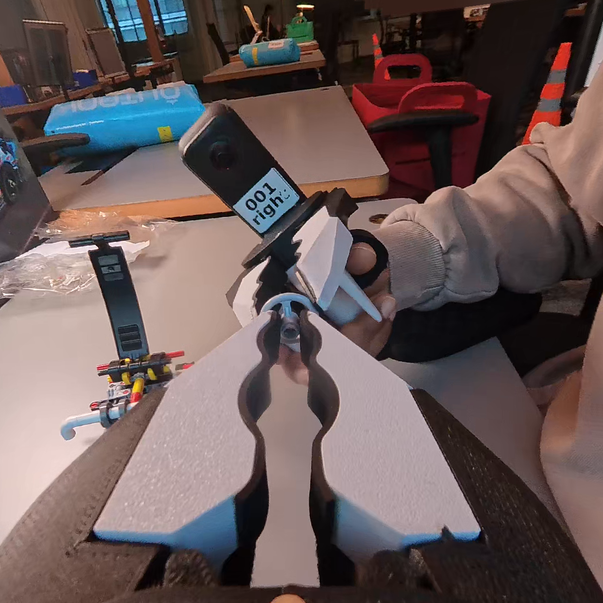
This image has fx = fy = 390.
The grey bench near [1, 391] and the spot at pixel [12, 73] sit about 483.5 cm from each other.
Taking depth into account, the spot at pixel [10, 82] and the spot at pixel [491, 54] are 396.4 cm apart.
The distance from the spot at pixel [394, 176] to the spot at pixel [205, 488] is 111.6 cm.
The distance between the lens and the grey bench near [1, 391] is 36.6 cm.
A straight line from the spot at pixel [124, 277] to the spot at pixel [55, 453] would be 15.4 cm long.
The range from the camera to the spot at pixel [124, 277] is 29.3 cm.
